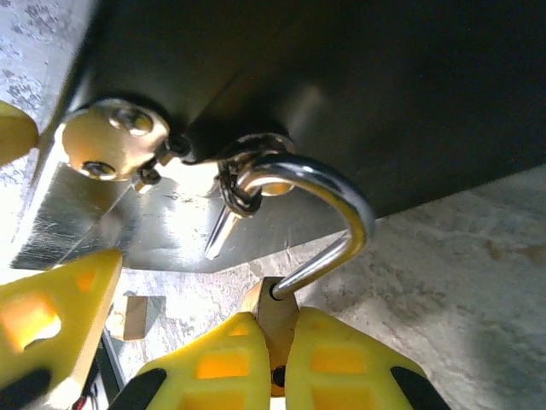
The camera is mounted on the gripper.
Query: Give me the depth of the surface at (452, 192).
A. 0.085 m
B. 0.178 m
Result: A
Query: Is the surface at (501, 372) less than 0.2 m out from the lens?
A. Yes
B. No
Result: A
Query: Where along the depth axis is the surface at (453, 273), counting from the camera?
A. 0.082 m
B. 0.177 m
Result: A
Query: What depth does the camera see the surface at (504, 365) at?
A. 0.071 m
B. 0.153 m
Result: A
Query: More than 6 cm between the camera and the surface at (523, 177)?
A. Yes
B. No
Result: A
